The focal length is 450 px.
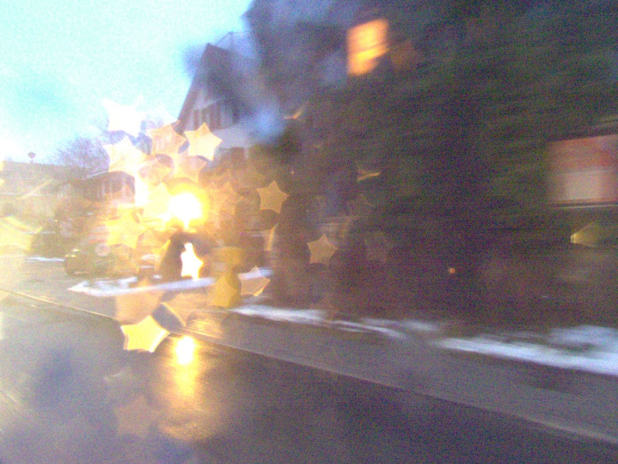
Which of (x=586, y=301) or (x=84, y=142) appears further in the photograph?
(x=84, y=142)

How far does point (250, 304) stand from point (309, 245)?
66.4 inches

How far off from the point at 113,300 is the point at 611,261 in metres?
11.5

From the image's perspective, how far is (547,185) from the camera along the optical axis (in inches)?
233

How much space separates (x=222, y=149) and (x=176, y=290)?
13.6 meters

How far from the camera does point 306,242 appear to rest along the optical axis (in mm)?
8774

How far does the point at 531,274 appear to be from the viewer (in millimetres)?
6245

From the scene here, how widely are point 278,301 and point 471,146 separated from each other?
15.4 feet

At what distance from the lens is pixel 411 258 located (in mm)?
7376

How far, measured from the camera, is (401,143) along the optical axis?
23.4ft

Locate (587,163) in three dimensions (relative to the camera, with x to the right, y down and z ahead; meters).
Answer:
(4.00, -0.95, 6.13)

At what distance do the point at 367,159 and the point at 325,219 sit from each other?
5.68 ft

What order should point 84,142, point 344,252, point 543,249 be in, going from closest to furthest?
1. point 543,249
2. point 344,252
3. point 84,142

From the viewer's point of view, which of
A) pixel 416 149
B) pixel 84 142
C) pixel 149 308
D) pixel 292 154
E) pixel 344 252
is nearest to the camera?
pixel 416 149

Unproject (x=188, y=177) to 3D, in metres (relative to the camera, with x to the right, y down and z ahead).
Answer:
(-6.61, -2.90, 25.24)

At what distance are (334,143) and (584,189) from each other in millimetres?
4282

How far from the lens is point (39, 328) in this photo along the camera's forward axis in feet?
28.5

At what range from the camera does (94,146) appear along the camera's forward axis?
50.8m

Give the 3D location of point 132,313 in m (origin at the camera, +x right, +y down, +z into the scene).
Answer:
(-3.82, 1.73, 10.03)

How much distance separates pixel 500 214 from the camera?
6156mm

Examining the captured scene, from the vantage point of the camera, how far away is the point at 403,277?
7442 mm

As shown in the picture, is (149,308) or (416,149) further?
(149,308)

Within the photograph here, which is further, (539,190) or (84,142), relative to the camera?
(84,142)
